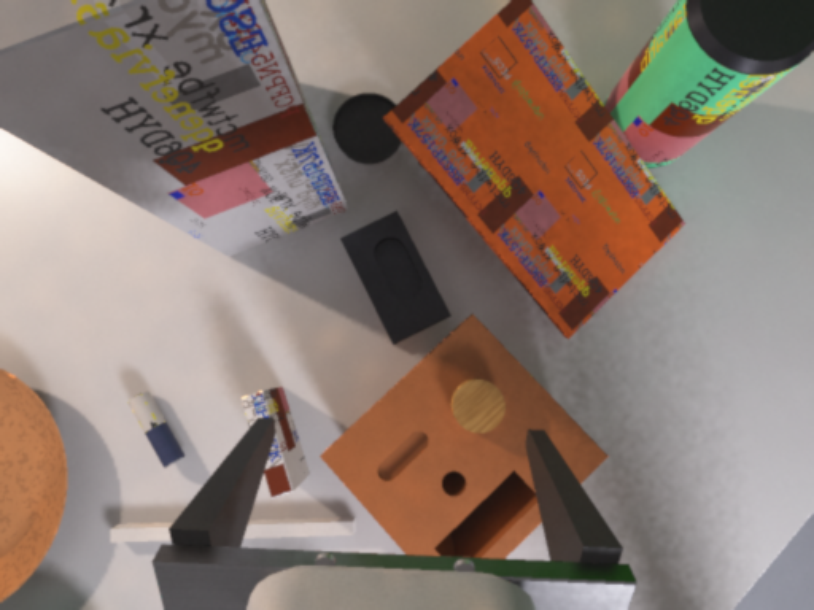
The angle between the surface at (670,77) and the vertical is 0 degrees.
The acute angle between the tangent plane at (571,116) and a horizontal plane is 20 degrees.
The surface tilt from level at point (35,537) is 29 degrees.
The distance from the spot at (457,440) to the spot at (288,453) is 4.3 in.
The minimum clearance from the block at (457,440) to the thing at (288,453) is 1.1 in.
